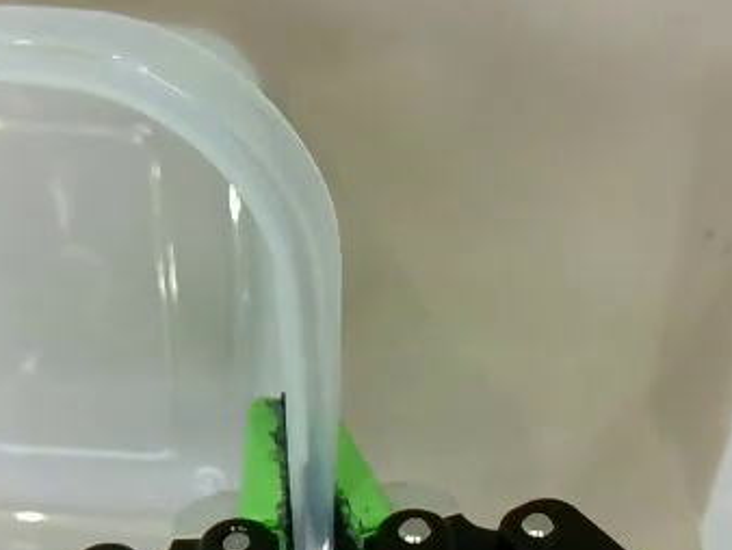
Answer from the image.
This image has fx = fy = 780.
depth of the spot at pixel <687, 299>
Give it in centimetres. Its depth is about 22.2 centimeters.
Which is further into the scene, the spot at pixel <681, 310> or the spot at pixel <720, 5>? My answer is the spot at pixel <681, 310>.
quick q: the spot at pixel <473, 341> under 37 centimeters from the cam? Yes
